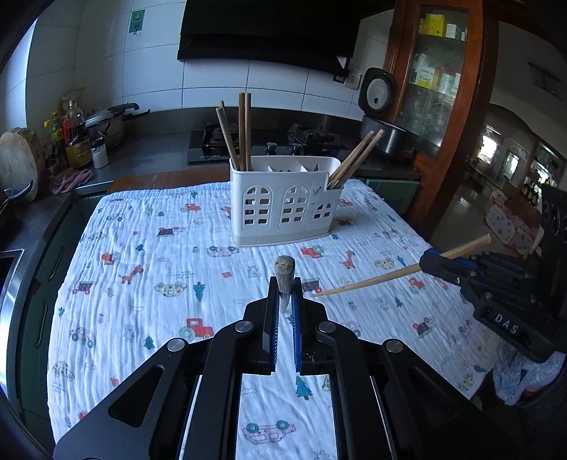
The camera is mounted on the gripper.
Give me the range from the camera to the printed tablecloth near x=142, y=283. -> The depth is 0.276 metres.
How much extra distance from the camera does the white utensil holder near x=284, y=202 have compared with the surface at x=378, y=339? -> by 0.077 metres
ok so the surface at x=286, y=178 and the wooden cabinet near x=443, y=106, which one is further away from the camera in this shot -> The wooden cabinet near x=443, y=106.
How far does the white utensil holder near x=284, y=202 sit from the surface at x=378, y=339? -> 0.253 metres
